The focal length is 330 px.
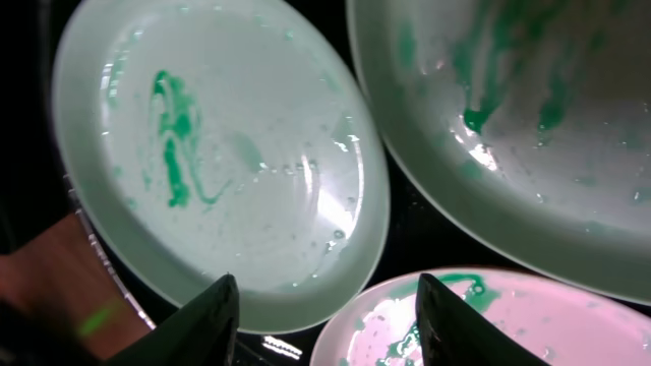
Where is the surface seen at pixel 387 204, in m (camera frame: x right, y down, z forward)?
(0.026, 0.009, 0.134)

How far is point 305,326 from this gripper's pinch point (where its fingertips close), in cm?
8.7

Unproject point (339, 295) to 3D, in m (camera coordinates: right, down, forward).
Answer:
(0.008, 0.056, 0.162)

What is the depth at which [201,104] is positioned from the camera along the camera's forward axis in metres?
0.158

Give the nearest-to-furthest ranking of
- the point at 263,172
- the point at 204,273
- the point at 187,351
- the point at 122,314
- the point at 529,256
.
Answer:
the point at 187,351 → the point at 529,256 → the point at 263,172 → the point at 204,273 → the point at 122,314

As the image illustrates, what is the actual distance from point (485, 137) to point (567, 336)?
0.094m

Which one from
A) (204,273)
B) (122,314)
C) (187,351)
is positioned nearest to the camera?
(187,351)

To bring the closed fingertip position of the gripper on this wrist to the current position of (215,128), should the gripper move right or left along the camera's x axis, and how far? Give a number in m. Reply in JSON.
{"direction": "left", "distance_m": 0.052}

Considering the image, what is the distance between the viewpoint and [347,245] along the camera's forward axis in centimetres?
15.8

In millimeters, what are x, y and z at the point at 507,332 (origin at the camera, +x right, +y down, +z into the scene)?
(83, 68, 147)

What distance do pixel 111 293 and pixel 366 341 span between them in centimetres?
22.1

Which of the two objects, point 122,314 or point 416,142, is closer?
point 416,142

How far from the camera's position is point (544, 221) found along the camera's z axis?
0.405ft

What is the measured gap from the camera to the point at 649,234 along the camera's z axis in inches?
4.40

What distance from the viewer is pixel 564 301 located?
0.431ft

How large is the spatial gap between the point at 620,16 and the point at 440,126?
0.196 feet

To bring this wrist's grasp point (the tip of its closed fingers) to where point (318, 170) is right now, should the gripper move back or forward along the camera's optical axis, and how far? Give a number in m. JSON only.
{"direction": "forward", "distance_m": 0.054}

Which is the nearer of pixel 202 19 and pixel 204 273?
pixel 202 19

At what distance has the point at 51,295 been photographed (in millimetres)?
311

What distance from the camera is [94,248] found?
0.834 ft

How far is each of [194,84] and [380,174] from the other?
97 mm

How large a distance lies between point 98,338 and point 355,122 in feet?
1.116

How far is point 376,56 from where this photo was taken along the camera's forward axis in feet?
0.375

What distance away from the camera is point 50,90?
19.1cm

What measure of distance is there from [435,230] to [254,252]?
0.098 m

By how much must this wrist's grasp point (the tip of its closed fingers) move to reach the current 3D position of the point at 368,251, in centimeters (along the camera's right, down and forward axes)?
(2.1, -0.4, 5.3)
